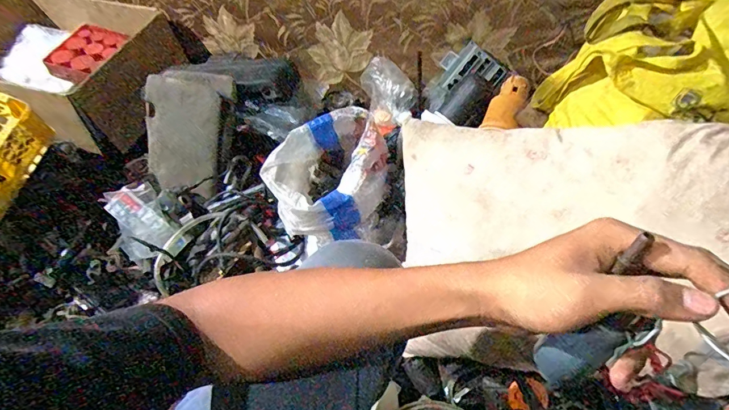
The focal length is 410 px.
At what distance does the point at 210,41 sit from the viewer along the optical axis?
37.38 inches

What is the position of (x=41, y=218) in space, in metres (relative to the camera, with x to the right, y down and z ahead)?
(-0.595, 0.024, 0.737)

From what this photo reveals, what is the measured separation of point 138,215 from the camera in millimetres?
731

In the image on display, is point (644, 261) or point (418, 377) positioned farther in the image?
point (418, 377)

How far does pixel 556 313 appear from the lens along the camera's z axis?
22.6cm

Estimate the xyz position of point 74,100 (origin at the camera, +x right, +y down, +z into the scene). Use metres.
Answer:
(-0.578, -0.210, 0.798)

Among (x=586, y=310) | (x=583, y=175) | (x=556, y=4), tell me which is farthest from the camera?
(x=556, y=4)

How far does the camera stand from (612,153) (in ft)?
1.738

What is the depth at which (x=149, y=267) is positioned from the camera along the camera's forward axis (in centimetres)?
75.3

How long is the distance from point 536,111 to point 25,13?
123.1cm

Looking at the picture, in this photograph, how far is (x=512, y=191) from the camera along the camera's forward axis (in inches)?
21.95

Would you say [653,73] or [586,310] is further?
[653,73]

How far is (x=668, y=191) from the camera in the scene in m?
0.485

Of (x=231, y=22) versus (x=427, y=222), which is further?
(x=231, y=22)

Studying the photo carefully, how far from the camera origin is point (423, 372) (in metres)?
0.668

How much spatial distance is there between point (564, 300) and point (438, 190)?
408mm

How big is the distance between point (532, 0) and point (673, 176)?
16.95 inches

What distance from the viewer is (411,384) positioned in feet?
2.187

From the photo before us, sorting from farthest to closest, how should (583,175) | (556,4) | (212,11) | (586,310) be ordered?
1. (212,11)
2. (556,4)
3. (583,175)
4. (586,310)

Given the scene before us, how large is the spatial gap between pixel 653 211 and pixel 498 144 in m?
0.213

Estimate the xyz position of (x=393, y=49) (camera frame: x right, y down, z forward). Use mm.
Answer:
(62, -342, 889)

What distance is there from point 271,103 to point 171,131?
20.0cm

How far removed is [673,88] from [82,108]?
3.345 ft
